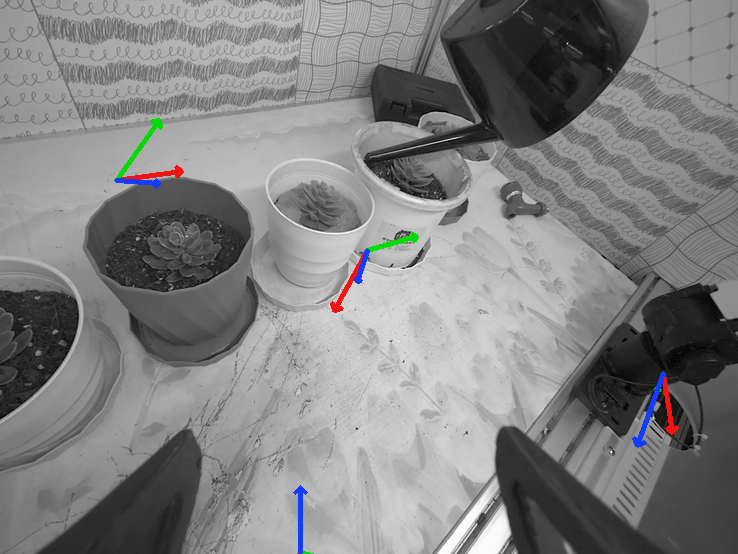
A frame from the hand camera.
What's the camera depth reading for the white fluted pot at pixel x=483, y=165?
50.4cm, roughly.
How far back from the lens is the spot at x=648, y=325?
The camera is 41.6cm from the spot at x=648, y=325.
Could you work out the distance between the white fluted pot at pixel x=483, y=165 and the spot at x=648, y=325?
Best guess: 29.3cm.
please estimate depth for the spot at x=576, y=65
The spot at x=576, y=65 sits about 30.3cm away.
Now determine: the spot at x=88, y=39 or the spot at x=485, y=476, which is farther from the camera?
The spot at x=88, y=39 lies farther out.
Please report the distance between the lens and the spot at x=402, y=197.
36.2cm.
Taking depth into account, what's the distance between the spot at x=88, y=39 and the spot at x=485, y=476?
About 76.5cm apart.
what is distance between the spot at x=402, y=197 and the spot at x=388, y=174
8.7cm or so.
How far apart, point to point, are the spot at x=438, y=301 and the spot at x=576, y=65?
Just about 29.7cm.
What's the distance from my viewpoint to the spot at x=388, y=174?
43.4cm.
